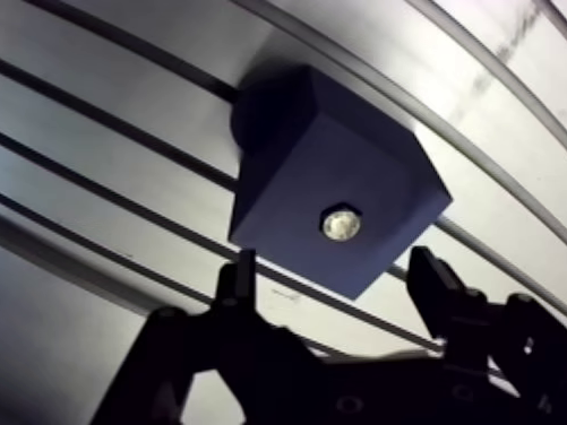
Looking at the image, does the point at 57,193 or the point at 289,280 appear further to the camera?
the point at 289,280

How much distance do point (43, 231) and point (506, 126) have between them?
1.059 ft

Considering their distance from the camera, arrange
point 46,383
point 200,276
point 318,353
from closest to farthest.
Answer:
point 200,276 < point 318,353 < point 46,383

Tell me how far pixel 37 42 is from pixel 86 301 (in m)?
0.196

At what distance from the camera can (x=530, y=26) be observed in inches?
7.88

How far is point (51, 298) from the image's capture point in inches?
12.09

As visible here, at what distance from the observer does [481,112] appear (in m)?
0.233

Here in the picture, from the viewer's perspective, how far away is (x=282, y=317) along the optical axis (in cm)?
32.9

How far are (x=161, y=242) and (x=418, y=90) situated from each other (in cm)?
19.1

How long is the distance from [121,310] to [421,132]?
0.248 m

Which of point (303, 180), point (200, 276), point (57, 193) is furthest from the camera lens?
point (200, 276)

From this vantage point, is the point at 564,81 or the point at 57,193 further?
the point at 57,193

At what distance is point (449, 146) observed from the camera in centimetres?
24.6

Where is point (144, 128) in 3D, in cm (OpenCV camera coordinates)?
(-8.0, -4.9, 24.0)

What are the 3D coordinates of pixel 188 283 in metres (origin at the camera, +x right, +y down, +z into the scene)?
(-0.069, 0.052, 0.310)

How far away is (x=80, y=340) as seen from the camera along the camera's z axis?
338 mm

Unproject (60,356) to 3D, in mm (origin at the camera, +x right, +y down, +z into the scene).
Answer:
(-209, 137, 356)

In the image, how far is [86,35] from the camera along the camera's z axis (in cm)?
20.6

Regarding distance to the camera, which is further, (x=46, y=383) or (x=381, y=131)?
(x=46, y=383)

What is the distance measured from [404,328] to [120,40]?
0.296 meters

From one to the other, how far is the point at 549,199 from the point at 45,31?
0.340 m

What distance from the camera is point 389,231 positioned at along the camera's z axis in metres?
0.193

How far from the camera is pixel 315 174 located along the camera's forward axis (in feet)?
0.581
